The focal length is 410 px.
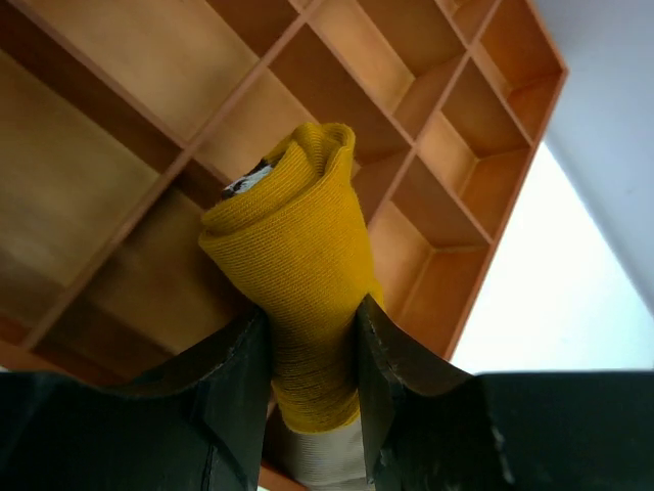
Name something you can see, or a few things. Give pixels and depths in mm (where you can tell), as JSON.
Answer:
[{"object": "rolled mustard-orange sock", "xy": [296, 225], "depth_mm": 106}, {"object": "orange tray", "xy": [450, 92]}]

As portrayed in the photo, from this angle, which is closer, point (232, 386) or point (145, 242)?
point (232, 386)

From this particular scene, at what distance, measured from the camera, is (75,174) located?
0.169 m

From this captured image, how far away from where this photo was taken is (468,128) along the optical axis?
0.296m

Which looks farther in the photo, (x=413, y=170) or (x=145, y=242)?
(x=413, y=170)

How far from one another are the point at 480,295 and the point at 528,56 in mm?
185

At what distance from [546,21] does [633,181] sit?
6.69 inches

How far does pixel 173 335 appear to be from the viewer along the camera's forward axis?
18.8 centimetres

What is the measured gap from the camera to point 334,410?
0.134 metres

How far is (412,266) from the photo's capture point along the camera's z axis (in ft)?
0.899

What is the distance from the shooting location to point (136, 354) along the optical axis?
17.9cm

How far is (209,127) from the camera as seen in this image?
0.161 meters

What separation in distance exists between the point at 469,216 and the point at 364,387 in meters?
0.158

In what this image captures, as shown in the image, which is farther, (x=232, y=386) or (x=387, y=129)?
(x=387, y=129)

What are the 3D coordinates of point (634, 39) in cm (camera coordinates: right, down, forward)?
(20.1, -13.8, 26.4)

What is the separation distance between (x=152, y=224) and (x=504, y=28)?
0.283m

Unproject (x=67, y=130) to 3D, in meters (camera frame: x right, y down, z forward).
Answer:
(-0.109, -0.049, 0.168)

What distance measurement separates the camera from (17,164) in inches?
6.22
